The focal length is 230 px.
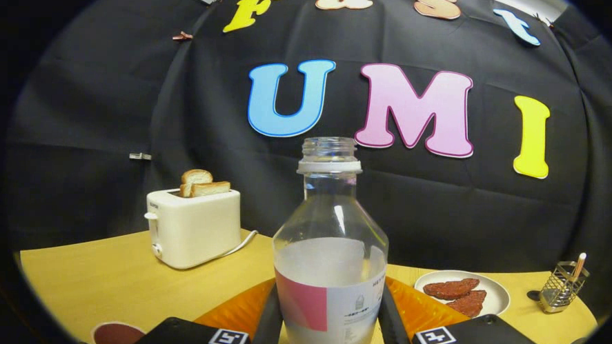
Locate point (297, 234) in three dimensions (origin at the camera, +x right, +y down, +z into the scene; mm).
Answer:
(-5, 33, 101)

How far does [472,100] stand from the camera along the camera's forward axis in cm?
47.7

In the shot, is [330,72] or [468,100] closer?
[468,100]

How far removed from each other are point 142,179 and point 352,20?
1.207 metres

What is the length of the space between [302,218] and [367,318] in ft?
0.232

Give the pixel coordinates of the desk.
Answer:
[92, 281]

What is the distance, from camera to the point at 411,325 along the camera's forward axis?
68 mm

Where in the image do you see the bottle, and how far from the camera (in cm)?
[330,274], 8.8 cm

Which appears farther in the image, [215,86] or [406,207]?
[215,86]

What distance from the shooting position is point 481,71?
18.09 inches

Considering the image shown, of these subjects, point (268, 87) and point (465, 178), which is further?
point (268, 87)

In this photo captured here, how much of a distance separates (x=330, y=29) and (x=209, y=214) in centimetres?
76.3

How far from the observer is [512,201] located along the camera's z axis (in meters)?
0.425

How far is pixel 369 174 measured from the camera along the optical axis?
0.593 meters

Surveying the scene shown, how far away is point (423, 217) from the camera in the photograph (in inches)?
20.91

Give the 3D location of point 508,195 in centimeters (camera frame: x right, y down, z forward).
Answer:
(54.9, 6.4, 43.3)

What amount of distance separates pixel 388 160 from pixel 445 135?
178 millimetres

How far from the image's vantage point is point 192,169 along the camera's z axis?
88.2 centimetres

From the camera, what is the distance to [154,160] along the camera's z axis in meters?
0.949
